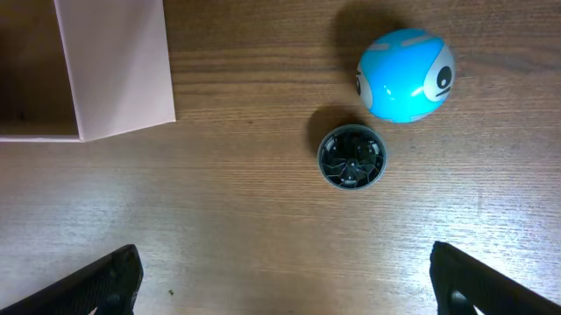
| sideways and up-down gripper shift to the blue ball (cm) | right: 7.5 and up: 4.8 |
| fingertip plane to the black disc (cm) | 12.5 |
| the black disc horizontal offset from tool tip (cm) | right: 5.5 |
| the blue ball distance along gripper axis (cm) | 10.2 |
